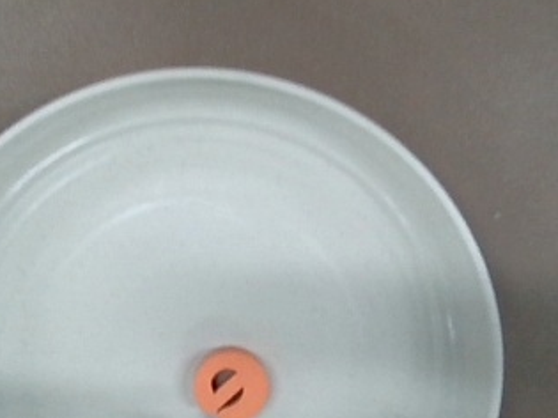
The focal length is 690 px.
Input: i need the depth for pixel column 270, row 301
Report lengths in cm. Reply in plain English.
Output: From the viewpoint of this photo, pixel column 270, row 301 is 23.4cm away.
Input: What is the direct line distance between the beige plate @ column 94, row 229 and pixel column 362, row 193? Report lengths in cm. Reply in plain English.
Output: The distance from the beige plate @ column 94, row 229 to pixel column 362, row 193 is 8.9cm.
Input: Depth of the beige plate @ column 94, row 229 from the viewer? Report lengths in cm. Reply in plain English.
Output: Relative to the camera, the beige plate @ column 94, row 229 sits at a depth of 22.6cm.
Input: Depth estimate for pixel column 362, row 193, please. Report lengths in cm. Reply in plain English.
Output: The image puts pixel column 362, row 193 at a depth of 22.6cm.
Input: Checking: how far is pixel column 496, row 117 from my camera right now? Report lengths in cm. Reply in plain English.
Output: Pixel column 496, row 117 is at a depth of 24.5cm.
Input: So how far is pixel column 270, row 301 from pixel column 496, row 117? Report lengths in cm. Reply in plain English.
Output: Between pixel column 270, row 301 and pixel column 496, row 117, the distance is 10.1cm.
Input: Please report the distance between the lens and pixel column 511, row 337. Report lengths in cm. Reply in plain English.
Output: Along the camera's viewing axis, pixel column 511, row 337 is 25.1cm out.
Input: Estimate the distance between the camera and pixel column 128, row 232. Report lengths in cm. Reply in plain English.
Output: In this image, the depth of pixel column 128, row 232 is roughly 22.8cm.
